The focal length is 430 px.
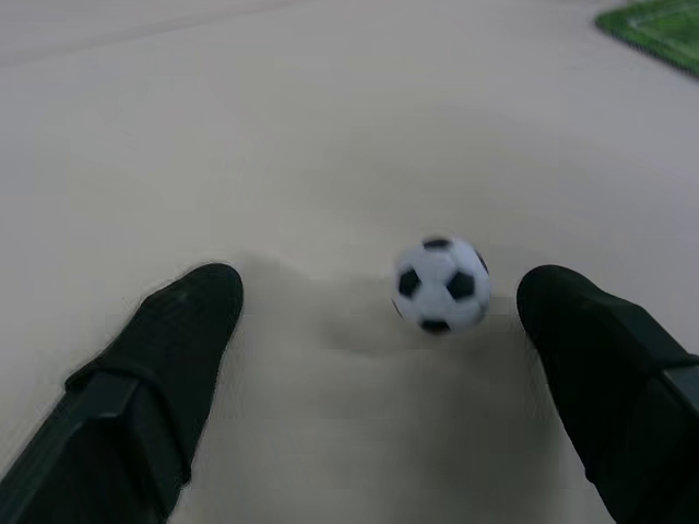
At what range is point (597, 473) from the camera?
0.07 metres

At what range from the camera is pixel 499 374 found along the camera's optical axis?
0.09 meters

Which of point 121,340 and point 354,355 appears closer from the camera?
point 121,340

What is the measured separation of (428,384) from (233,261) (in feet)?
0.19

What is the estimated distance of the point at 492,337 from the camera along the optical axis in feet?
0.32

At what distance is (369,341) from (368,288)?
14mm

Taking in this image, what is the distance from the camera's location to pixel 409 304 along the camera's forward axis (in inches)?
3.68

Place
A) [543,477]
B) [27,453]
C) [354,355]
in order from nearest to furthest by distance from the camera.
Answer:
1. [27,453]
2. [543,477]
3. [354,355]

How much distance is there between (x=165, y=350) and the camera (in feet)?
0.21

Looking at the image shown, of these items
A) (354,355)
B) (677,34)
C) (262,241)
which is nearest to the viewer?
(354,355)

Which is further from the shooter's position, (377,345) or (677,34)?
(677,34)

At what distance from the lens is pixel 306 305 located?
0.335 feet

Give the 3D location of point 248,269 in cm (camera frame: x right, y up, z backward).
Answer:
(-2.6, -0.1, -10.9)

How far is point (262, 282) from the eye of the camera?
0.349ft

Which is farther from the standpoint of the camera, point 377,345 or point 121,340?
point 377,345

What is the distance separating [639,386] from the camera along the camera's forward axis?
0.06 meters

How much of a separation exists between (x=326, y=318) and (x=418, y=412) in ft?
0.10

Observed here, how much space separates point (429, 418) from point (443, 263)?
0.03 metres

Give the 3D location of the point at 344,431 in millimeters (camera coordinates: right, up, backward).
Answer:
(-1, -33, -84)

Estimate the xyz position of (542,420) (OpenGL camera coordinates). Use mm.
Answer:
(38, -31, -85)

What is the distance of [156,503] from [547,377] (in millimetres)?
72

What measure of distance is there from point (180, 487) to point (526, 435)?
6.2 cm

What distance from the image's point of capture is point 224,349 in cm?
9.2
